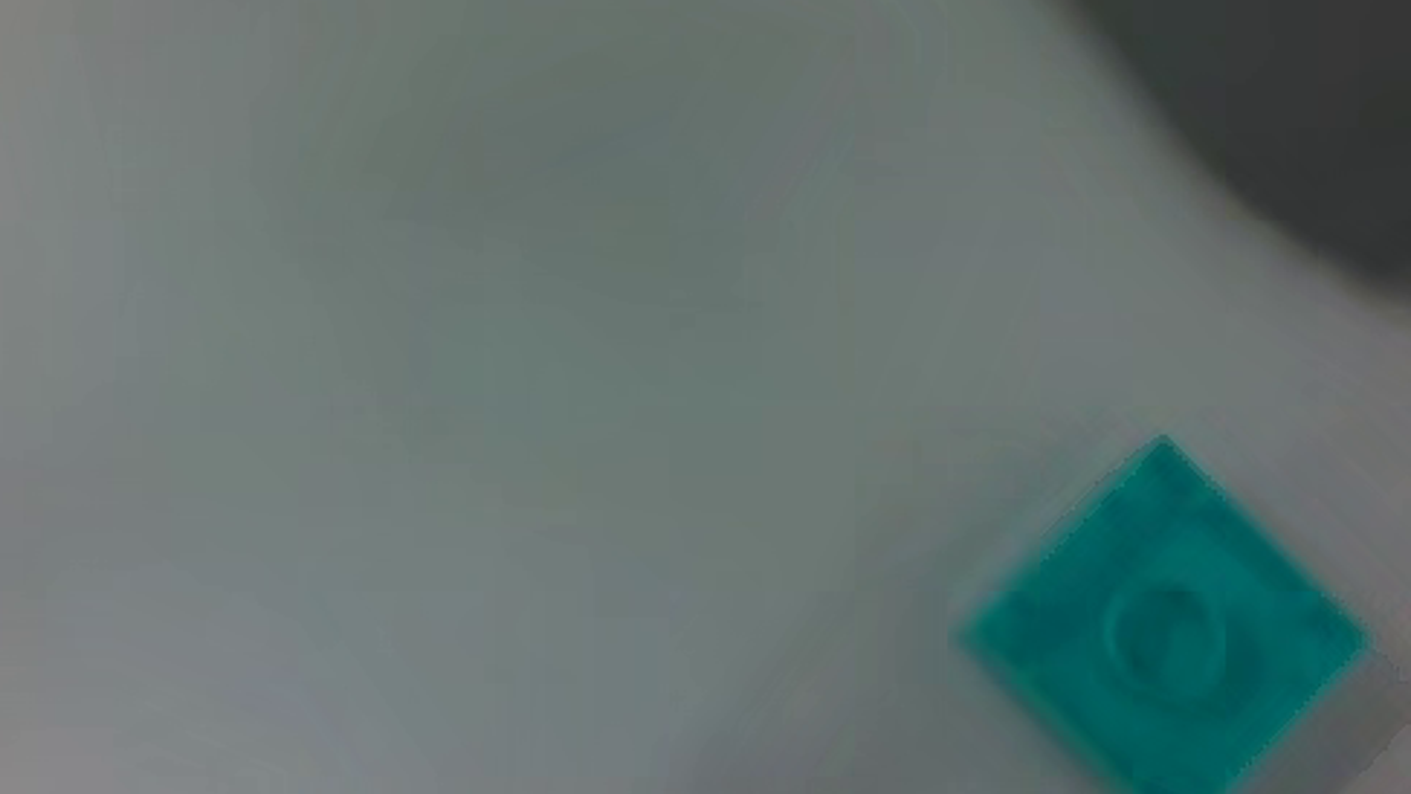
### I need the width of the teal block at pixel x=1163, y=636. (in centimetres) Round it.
About 3cm, judging by the image.

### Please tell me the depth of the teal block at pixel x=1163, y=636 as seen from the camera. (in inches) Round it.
Its depth is about 8in.

